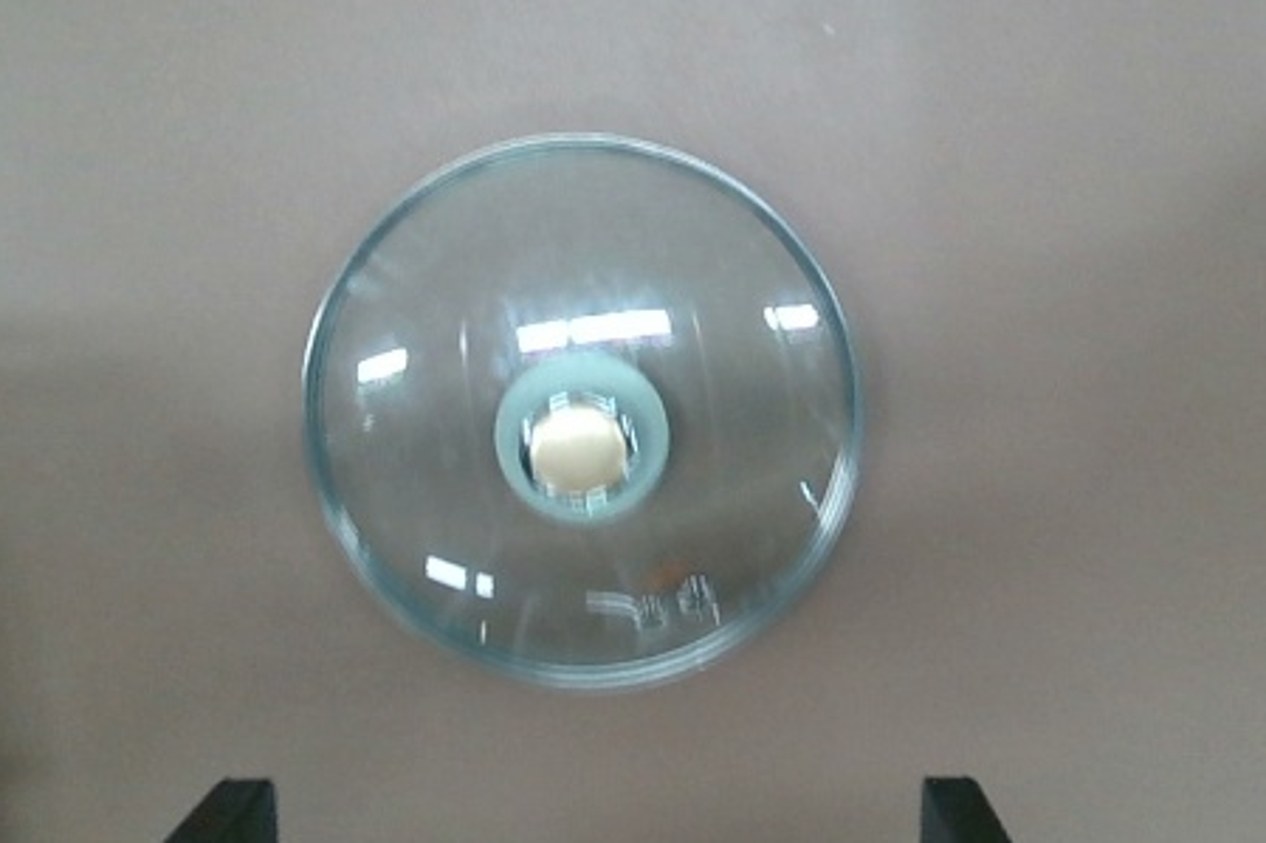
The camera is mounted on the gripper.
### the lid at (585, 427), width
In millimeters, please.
The lid at (585, 427): about 238 mm.

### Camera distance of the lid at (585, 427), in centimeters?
Looks like 41.8 cm.

